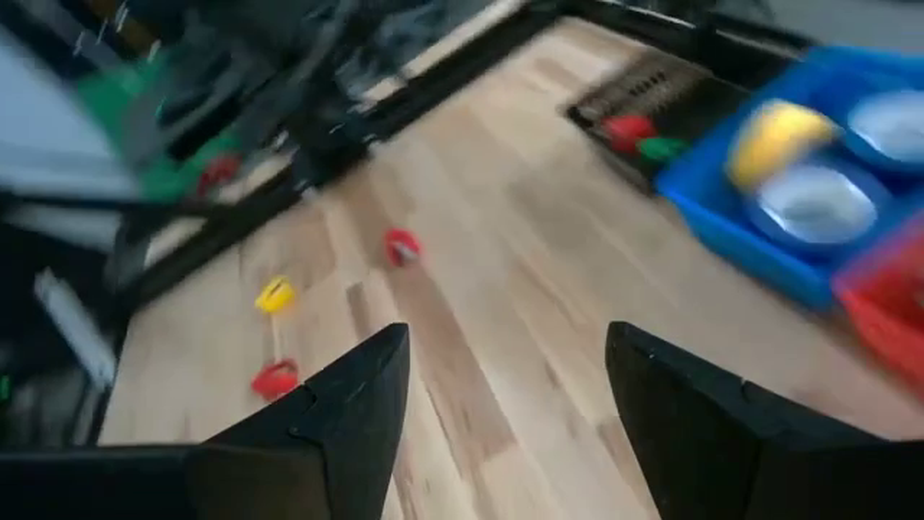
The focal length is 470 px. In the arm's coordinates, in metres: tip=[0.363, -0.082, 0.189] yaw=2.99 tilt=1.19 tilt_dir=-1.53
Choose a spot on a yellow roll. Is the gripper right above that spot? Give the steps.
Yellow roll: pixel (787, 129)
Going straight down, the gripper lands: below the image
Gap right in the image ~ 0.140 m
Gap up in the image ~ 0.188 m
Image right, in the arm's axes = (cos(yaw), sin(yaw)) = (cos(2.99), sin(2.99)) = (-0.989, 0.151)
Image up, in the arm's axes = (-sin(yaw), cos(yaw)) = (-0.151, -0.989)
Move = gap right * image right + gap up * image up = 0.140 * (-0.989, 0.151) + 0.188 * (-0.151, -0.989) = (-0.167, -0.165) m
Target = tip + move = (0.363, -0.082) + (-0.167, -0.165) = (0.196, -0.247) m
Length of the move = sqrt((-0.167)**2 + (-0.165)**2) = 0.235 m
Lined up (within 0.02 m)? 0.235 >= 0.02, so no
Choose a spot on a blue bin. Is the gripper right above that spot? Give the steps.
Blue bin: pixel (842, 74)
Going straight down, the gripper lands: below the image
Gap right in the image ~ 0.194 m
Gap up in the image ~ 0.237 m
Image right, in the arm's axes = (cos(yaw), sin(yaw)) = (cos(2.99), sin(2.99)) = (-0.989, 0.151)
Image up, in the arm's axes = (-sin(yaw), cos(yaw)) = (-0.151, -0.989)
Move = gap right * image right + gap up * image up = 0.194 * (-0.989, 0.151) + 0.237 * (-0.151, -0.989) = (-0.228, -0.205) m
Target = tip + move = (0.363, -0.082) + (-0.228, -0.205) = (0.135, -0.287) m
Length of the move = sqrt((-0.228)**2 + (-0.205)**2) = 0.307 m
Lined up (within 0.02 m)? 0.307 >= 0.02, so no
